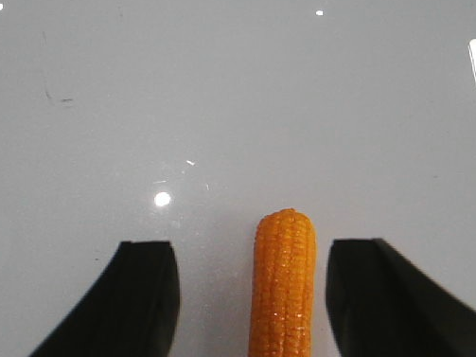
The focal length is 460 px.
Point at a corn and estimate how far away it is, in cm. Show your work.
Location: (285, 240)
Edge pixels: (253, 297), (312, 300)
Size in the image = √((312 − 253)² + (300 − 297)²) = 59 px
Physical size ≈ 3.9 cm
Distance = focal length × physical size / size in the image = 460 × 3.9 / 59 = 30.4 cm
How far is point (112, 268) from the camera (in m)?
0.098
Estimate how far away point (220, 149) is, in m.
0.420
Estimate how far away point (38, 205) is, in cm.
38.9
